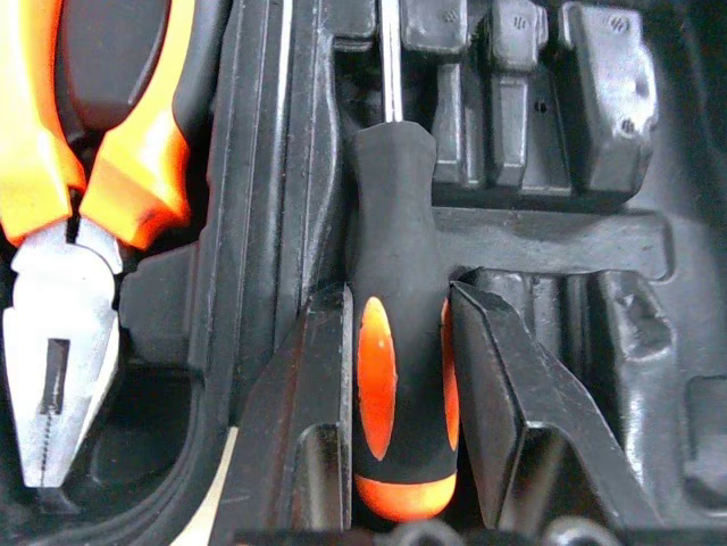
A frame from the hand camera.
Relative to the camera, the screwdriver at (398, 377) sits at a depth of 86 mm.
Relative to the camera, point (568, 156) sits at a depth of 114 mm.
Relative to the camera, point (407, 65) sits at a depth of 109 mm.
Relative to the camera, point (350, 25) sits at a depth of 108 mm.
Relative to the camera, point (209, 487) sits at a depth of 84 mm.
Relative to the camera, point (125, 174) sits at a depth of 89 mm.
